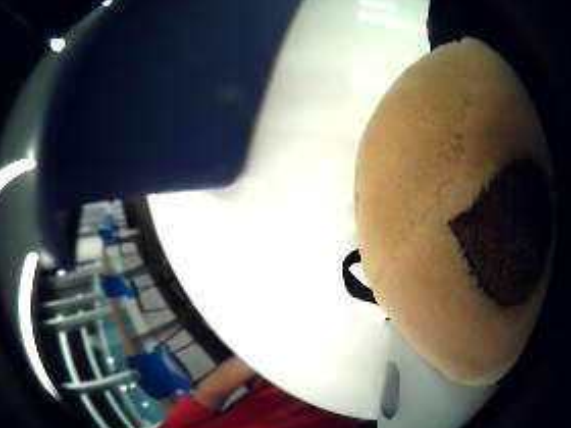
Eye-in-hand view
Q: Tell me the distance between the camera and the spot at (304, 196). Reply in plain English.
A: The distance between the camera and the spot at (304, 196) comes out to 10.4 cm.
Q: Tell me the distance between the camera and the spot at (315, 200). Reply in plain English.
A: The distance between the camera and the spot at (315, 200) comes out to 10.1 cm.
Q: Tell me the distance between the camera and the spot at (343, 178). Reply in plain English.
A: The distance between the camera and the spot at (343, 178) comes out to 9.2 cm.
